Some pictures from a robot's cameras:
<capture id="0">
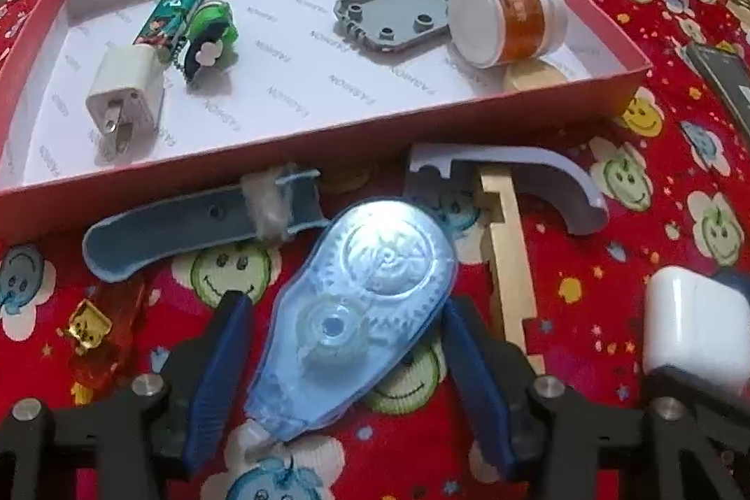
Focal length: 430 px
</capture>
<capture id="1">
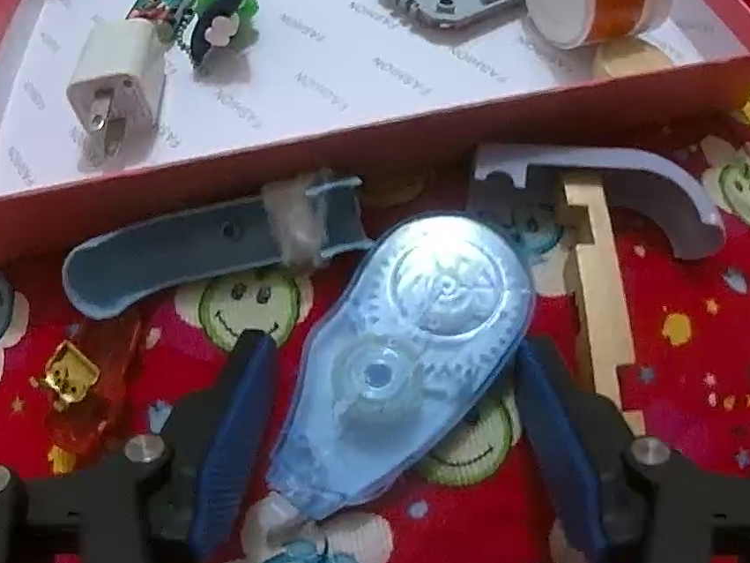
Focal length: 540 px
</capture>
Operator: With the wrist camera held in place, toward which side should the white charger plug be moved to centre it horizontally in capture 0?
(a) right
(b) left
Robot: a
